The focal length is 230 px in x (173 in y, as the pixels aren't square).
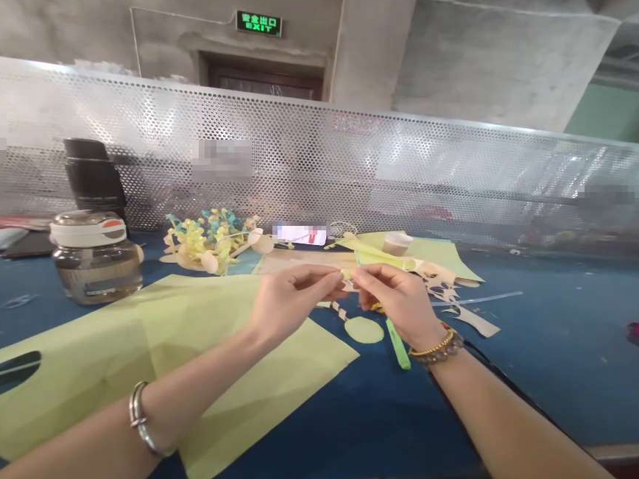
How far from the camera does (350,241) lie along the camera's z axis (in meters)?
0.67

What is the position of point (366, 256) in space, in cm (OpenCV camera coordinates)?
(12.1, 5.6, 58.5)

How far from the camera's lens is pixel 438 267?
499 mm

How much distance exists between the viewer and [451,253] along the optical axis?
26.11 inches

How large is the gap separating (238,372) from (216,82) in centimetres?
253.7

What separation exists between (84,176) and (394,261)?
75.8 centimetres

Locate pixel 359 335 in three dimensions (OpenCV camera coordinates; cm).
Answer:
(5.6, 17.9, 33.2)

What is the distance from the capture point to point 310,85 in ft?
5.93

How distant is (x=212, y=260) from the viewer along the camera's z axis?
47.6 centimetres

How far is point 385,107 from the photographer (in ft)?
5.45

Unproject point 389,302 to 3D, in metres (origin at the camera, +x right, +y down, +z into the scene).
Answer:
(0.071, 0.084, 0.236)

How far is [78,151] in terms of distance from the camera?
1.682 ft

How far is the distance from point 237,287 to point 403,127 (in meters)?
0.66

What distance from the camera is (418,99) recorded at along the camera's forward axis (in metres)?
1.89

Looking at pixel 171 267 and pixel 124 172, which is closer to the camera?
pixel 171 267

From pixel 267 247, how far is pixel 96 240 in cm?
30.3

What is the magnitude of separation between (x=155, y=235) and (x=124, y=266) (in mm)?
316

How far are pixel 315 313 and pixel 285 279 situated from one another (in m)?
0.17

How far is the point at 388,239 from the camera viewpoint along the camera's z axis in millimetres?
589
